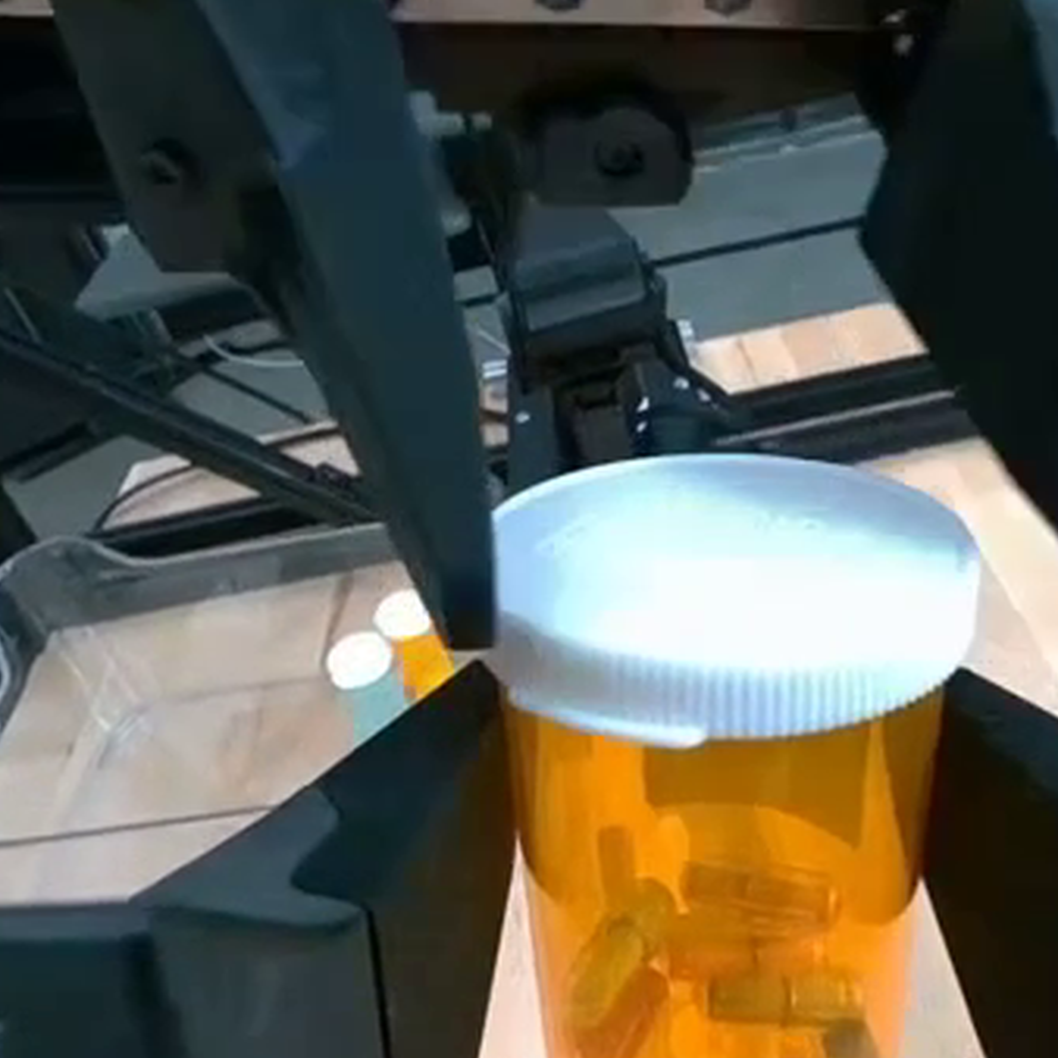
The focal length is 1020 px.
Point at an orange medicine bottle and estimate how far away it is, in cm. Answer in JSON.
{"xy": [740, 590], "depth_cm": 8.4}
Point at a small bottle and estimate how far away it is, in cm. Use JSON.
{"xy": [392, 621], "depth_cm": 47.1}
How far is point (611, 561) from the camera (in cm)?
8.8
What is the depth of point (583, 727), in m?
0.080
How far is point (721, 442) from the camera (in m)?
0.613
